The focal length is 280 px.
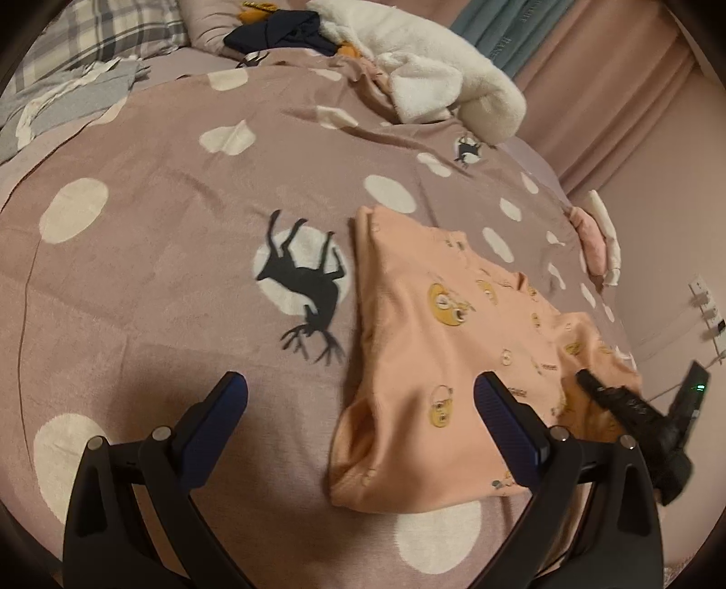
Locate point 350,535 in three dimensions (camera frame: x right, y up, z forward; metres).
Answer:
(-0.007, -0.116, 0.098)

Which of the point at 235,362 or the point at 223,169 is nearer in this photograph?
the point at 235,362

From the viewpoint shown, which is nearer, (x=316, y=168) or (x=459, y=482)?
(x=459, y=482)

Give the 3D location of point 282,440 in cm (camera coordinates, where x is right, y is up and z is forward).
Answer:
(-3.9, -6.8, 11.5)

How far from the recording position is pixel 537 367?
0.217 metres

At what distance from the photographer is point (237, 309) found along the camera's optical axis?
14.1 cm

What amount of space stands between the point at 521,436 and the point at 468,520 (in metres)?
0.110

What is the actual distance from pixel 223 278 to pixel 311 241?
69 mm

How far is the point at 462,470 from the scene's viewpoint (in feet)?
0.458

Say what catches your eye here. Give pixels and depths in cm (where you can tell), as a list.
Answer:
- deer [308, 290]: 17.0 cm
- bed [149, 254]: 12.9 cm
- peach garment [435, 345]

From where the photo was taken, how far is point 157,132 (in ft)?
0.596

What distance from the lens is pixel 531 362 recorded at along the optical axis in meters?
0.216

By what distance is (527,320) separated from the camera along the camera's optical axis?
0.830ft

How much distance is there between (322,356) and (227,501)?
0.093m

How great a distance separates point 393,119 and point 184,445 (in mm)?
574

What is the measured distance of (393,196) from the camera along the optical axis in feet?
0.972

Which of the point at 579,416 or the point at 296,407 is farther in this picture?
the point at 579,416

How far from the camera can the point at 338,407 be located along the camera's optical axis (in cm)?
13.6
